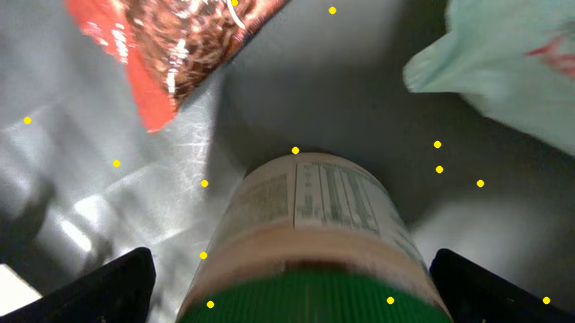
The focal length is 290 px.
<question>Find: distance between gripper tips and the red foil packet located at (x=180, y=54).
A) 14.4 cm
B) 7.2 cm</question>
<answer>B</answer>
